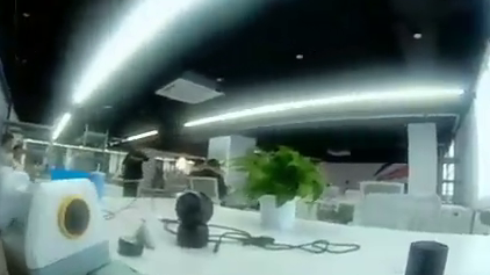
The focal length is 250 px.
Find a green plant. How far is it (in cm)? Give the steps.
Pixel: (283, 174)
Edges: (247, 181), (320, 169)
Size in pixels = √((320 - 247)² + (181 - 169)²) = 74 px
Physical size ≈ 27.7 cm
Distance from the camera = focal length × physical size / size in pixels = 250 × 27.7 / 74 = 93.6 cm
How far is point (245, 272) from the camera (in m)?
0.430
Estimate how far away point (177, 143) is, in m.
5.062
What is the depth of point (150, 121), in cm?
493.9
